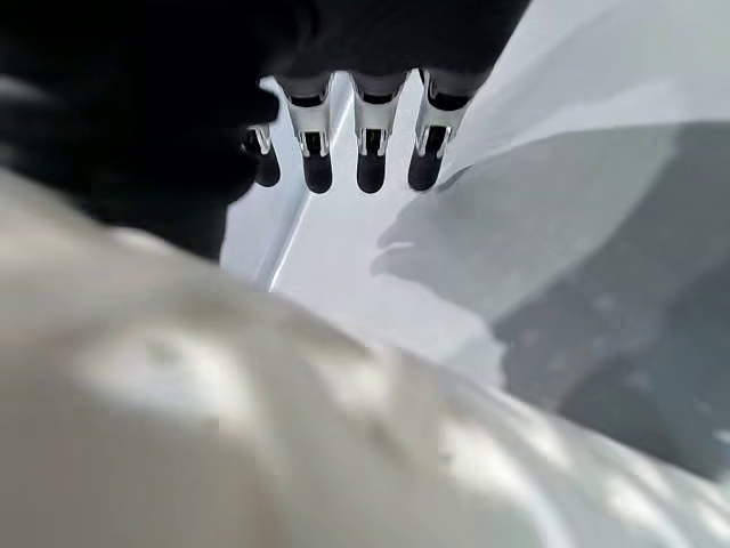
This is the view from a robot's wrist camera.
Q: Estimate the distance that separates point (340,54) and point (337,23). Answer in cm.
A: 0.8 cm
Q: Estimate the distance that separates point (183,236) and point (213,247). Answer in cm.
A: 0.9 cm
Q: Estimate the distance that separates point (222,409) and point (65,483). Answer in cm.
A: 1.5 cm
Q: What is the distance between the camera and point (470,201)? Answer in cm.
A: 19.8 cm
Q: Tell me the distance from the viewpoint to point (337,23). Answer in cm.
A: 8.3 cm
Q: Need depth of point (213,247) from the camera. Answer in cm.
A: 7.8 cm
